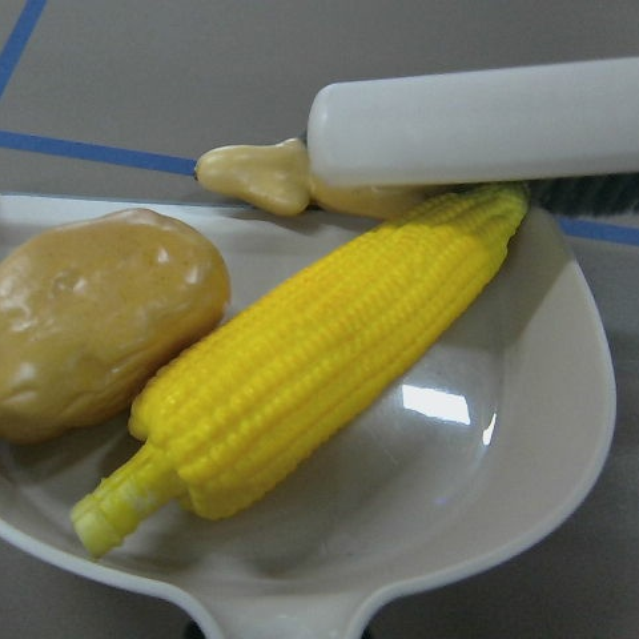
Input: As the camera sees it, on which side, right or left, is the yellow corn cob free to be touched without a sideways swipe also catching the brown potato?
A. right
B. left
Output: A
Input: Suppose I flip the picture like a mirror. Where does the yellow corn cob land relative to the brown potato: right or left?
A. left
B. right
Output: A
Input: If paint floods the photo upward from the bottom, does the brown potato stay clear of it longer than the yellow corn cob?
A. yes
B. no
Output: A
